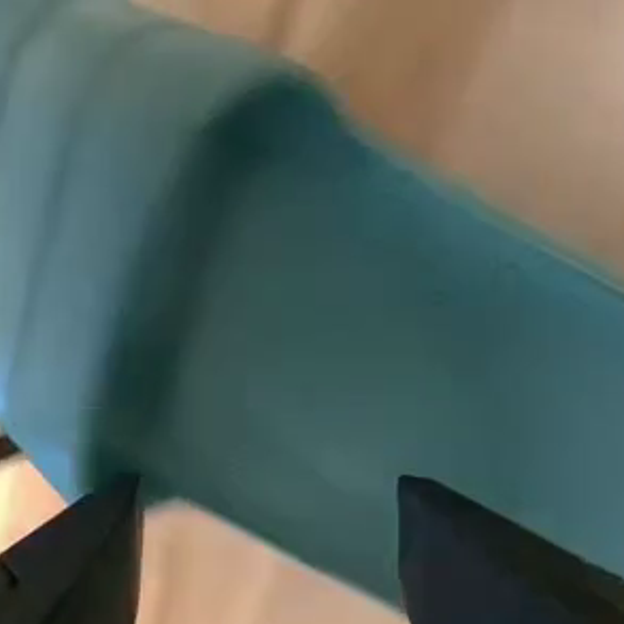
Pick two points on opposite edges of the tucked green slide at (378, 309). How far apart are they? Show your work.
True size ≈ 9.8 cm
Opposite edges: (294, 555), (426, 173)
Size in pixels = √((426 − 294)² + (555 − 173)²) = 404 px
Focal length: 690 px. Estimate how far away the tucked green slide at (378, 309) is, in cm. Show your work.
Depth = focal length × true size / size in pixels = 690 × 9.8 / 404 = 16.7 cm
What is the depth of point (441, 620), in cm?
8.8
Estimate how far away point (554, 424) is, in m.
0.151
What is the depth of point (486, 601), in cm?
7.6
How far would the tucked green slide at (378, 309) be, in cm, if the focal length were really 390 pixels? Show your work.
Depth = focal length × true size / size in pixels = 390 × 9.8 / 404 = 9.5 cm
